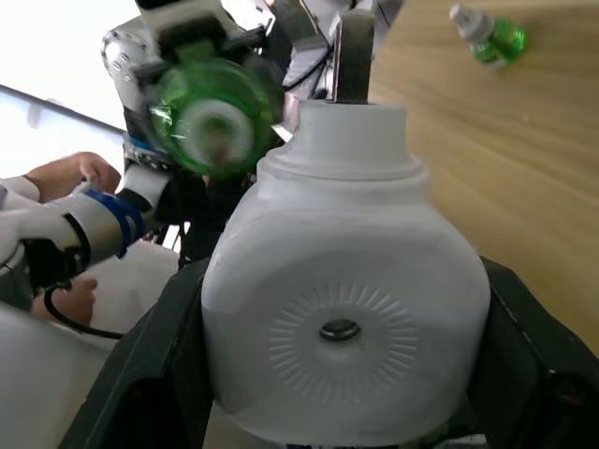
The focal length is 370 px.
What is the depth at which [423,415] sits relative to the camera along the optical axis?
0.254 ft

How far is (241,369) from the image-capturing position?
74mm

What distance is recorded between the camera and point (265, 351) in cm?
7.3

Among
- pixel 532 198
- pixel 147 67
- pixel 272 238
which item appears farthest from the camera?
pixel 532 198

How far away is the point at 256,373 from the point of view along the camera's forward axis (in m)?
0.074

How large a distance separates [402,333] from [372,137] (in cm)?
3.8

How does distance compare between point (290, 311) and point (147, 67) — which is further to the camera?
point (147, 67)

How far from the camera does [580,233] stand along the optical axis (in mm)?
252

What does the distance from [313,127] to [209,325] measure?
43 mm

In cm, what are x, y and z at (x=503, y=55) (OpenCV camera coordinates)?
(20.2, -16.9, 35.6)

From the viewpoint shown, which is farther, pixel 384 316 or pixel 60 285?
pixel 60 285

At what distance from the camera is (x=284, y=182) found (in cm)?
7.1

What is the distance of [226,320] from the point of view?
0.229ft

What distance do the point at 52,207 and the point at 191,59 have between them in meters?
0.201

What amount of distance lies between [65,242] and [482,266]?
31.3cm

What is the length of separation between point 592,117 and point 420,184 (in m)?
0.289

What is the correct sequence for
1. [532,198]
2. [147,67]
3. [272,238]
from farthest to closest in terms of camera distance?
[532,198]
[147,67]
[272,238]

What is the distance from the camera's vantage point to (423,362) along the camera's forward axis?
0.241 ft

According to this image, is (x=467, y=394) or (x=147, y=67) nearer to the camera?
(x=467, y=394)

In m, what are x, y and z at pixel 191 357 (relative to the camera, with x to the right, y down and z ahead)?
(-0.020, 0.024, 0.067)

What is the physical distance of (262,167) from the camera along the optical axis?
75 millimetres

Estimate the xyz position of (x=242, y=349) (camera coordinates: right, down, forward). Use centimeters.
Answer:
(-1.1, 2.4, 7.2)

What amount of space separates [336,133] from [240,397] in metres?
0.057
